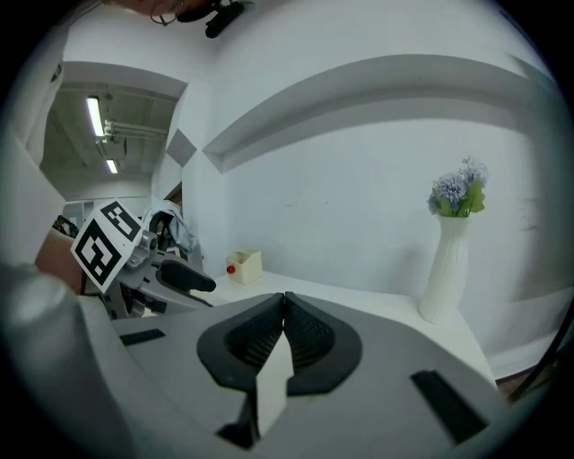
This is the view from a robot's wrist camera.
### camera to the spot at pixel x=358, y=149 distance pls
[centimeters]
41.8 cm.

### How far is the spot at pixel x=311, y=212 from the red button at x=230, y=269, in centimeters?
Somewhere around 39.1 cm.

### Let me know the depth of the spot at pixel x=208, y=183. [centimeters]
The spot at pixel x=208, y=183 sits about 83.2 cm away.

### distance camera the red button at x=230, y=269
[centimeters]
47.3 cm or so.

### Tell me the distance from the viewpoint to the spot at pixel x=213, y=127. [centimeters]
Close to 65.2 cm.

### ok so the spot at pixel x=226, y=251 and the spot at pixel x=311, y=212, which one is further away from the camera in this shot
Looks like the spot at pixel x=226, y=251.

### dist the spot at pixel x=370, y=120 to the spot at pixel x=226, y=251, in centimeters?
~112.6 cm

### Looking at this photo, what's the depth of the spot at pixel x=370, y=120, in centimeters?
Its depth is about 37.0 cm.

